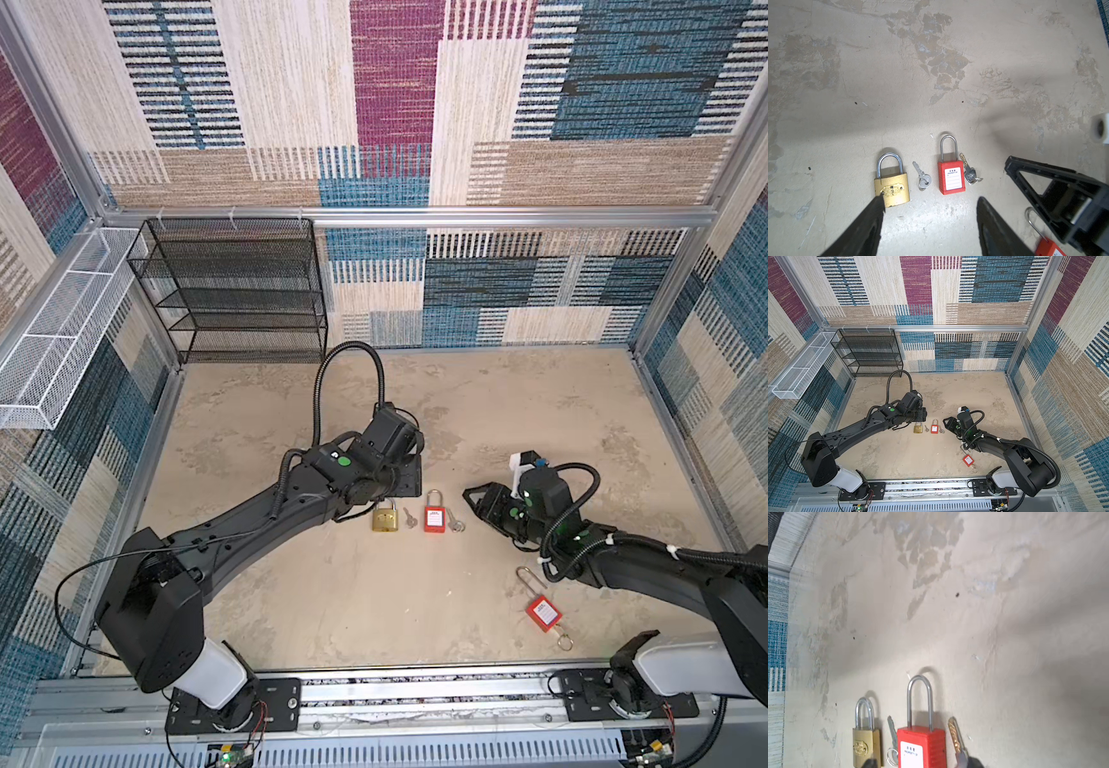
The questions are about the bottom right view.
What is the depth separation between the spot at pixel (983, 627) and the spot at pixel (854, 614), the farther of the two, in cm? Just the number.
14.7
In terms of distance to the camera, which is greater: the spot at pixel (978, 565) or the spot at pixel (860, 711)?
spot at pixel (860, 711)
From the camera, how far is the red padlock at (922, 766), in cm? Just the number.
15.8
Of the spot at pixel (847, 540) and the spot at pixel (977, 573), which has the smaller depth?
spot at pixel (977, 573)
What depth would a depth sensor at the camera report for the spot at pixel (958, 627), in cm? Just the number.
17.3
